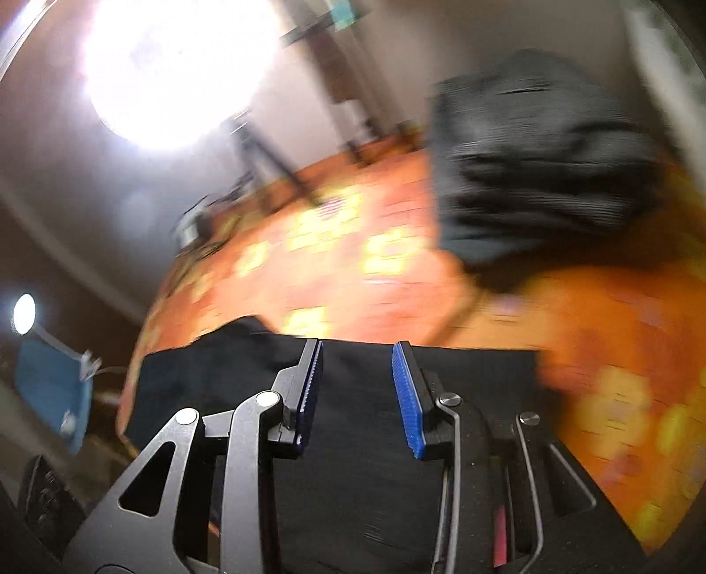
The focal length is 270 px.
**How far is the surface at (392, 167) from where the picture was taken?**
That's 38.8 centimeters.

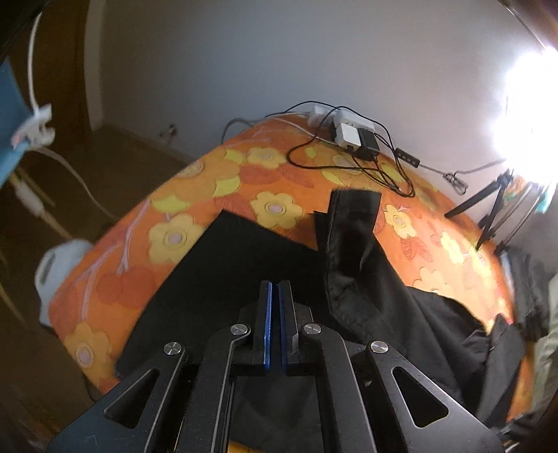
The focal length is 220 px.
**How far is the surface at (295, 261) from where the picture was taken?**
That's 21.4 centimeters.

